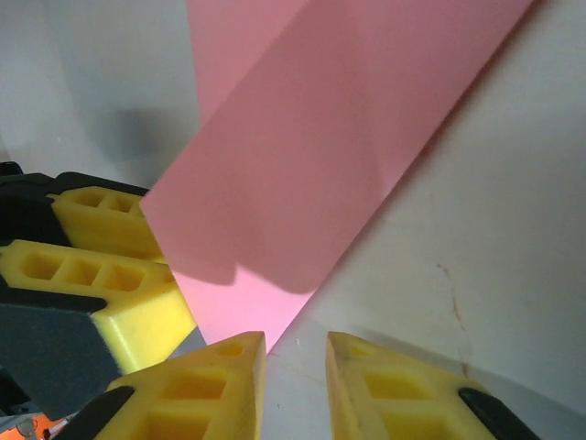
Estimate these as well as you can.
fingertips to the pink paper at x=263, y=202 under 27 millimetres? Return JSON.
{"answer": false}

